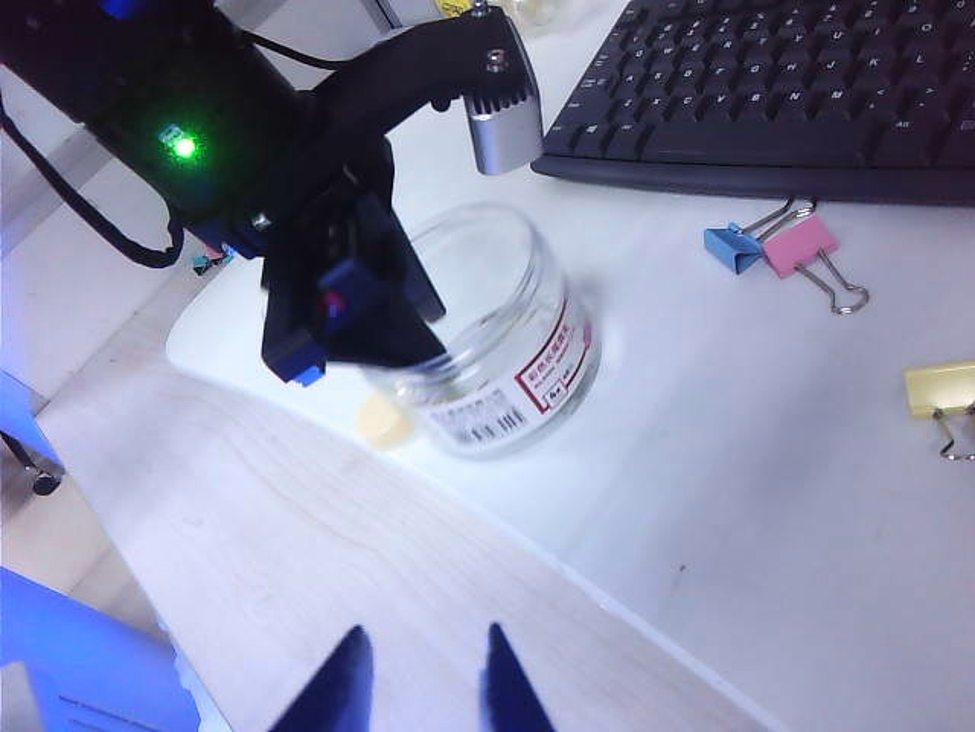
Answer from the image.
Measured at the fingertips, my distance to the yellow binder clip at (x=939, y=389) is 206 mm.
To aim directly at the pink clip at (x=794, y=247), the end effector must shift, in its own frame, down.
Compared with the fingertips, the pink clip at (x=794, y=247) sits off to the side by 130 mm to the right.
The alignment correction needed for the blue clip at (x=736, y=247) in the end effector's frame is 110 mm to the right and 35 mm down.
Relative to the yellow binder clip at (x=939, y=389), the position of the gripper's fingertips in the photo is lower.
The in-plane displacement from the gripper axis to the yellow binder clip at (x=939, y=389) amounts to 152 mm to the right and 45 mm down.
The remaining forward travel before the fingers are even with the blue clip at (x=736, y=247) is 227 mm.
